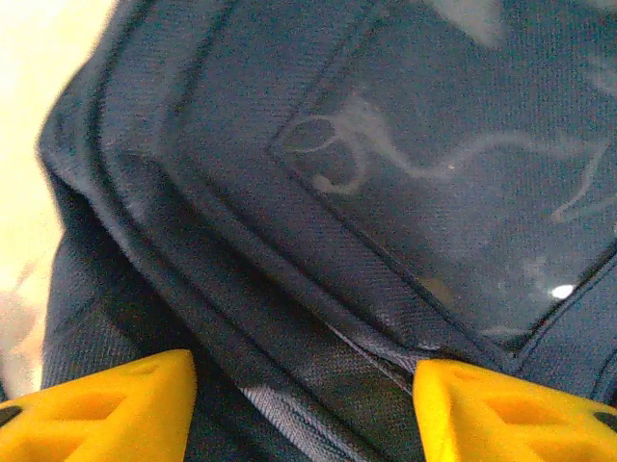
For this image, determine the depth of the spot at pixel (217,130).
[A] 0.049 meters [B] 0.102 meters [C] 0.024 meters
[B] 0.102 meters
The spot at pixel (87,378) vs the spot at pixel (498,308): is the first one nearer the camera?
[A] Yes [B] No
[A] Yes
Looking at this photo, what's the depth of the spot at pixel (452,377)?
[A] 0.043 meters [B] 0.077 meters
[B] 0.077 meters
